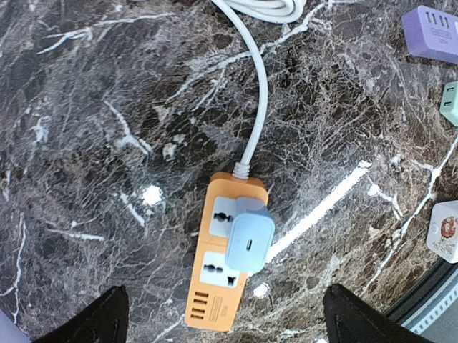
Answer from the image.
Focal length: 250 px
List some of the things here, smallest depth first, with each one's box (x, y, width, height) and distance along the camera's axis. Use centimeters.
light blue plug adapter: [225, 197, 50, 75]; 15.1 cm
orange power strip: [185, 172, 83, 160]; 20.7 cm

